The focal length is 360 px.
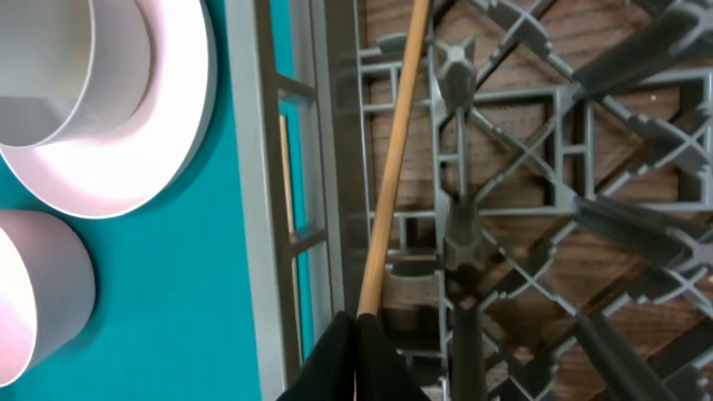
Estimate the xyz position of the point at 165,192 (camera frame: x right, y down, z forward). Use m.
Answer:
(-0.123, -0.004, 0.235)

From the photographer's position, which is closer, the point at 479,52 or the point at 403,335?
the point at 479,52

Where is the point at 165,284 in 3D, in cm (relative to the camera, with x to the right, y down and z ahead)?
(-12.8, 5.8, 24.4)

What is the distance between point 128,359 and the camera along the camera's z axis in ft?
0.86

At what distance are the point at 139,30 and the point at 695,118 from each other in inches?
10.36

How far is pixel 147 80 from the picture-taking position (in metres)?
0.21

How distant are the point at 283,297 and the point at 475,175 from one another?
0.12 m

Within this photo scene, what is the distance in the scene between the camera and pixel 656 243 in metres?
0.09

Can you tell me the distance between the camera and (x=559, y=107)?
0.15 meters

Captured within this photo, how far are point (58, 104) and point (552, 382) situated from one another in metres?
0.32

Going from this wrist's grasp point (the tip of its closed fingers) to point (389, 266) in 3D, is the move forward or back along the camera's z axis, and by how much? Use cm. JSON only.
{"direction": "forward", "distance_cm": 8.7}

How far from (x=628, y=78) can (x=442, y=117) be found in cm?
7.4

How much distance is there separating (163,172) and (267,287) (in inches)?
6.06

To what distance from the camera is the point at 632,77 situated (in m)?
0.11

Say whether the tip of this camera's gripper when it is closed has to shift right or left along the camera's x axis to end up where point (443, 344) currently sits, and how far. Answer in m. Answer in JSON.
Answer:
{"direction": "right", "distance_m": 0.045}

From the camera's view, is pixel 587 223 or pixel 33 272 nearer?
pixel 587 223

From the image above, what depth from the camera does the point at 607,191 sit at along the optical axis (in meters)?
0.15

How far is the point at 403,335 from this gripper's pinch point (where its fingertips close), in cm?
11.4

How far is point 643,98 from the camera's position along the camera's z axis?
156mm

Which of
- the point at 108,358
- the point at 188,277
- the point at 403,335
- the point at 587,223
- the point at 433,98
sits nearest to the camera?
the point at 587,223

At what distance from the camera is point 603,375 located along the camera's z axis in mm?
132

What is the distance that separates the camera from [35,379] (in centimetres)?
29.3

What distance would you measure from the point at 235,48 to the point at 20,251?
21.2cm

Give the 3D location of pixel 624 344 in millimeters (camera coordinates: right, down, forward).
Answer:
(104, 56, 138)

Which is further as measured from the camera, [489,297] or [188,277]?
[188,277]

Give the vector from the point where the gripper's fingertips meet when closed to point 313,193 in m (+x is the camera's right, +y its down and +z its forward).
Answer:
(-0.015, -0.037, 0.043)

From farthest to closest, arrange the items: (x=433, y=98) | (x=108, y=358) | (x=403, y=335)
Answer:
1. (x=108, y=358)
2. (x=403, y=335)
3. (x=433, y=98)
